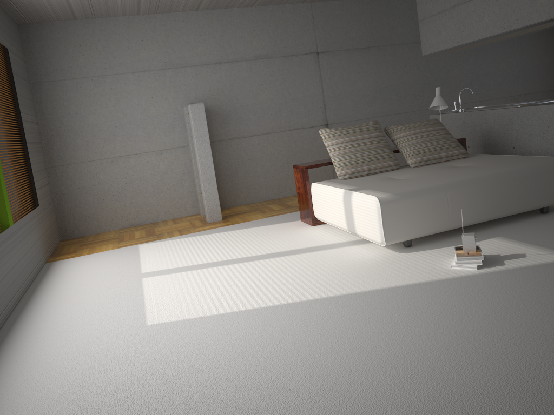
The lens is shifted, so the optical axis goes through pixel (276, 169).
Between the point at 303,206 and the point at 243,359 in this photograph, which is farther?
the point at 303,206

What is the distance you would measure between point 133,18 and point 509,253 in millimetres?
5996

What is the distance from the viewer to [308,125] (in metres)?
8.08

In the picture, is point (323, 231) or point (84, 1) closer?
point (323, 231)

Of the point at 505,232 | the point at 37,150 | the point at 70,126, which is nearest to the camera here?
the point at 505,232

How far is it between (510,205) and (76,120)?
19.1ft

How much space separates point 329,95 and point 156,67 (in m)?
2.88

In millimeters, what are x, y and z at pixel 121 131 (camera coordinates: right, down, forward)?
(-2341, -576, 7197)

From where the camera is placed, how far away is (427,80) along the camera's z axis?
872 centimetres

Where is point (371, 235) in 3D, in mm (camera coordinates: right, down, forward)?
(842, 590, 4265)

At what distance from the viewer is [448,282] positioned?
3.34 metres

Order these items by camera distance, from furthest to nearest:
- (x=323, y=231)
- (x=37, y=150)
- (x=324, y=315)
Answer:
(x=37, y=150) > (x=323, y=231) > (x=324, y=315)

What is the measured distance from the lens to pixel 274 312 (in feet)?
10.7

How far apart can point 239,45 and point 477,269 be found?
5.39 meters

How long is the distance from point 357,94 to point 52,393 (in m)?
6.78

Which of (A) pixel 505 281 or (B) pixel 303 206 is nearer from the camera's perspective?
(A) pixel 505 281

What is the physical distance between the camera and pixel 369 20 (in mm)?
8312

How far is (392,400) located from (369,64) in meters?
6.96

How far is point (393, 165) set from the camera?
18.1ft

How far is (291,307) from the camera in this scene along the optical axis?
3297mm

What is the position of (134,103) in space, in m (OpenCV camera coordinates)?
(-2.15, -1.00, 7.23)

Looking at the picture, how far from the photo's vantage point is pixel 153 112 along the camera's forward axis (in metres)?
7.32

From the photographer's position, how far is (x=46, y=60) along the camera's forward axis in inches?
269
